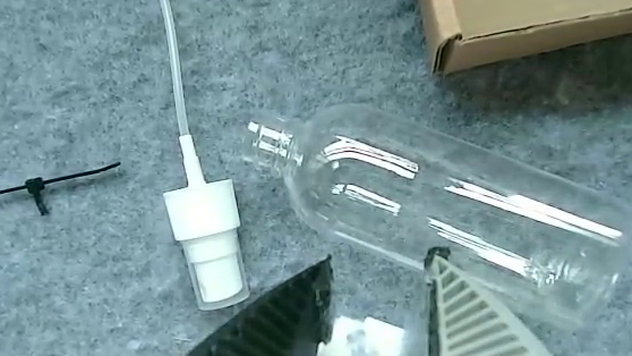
If you walked around to the far side and faced the camera, would the bottle near (x=390, y=185) be on your left or right relative to the long thin tube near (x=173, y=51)?
(A) left (B) right

A

Suppose the long thin tube is pushed on its right side, camera view. Does it slide toward the bottle near (x=390, y=185)?
(A) yes (B) no

B

